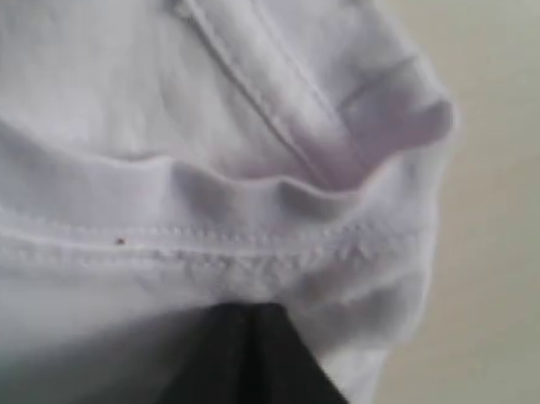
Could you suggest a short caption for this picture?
Close-up of pale stitched fabric

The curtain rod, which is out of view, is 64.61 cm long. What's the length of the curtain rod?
64.61 cm

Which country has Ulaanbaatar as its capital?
Mongolia

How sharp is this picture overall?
It's fairly soft and blurry, though some of the stitching can still be made out.

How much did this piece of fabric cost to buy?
Can't tell from the photo

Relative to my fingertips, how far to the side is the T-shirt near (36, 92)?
3.2 centimeters to the left

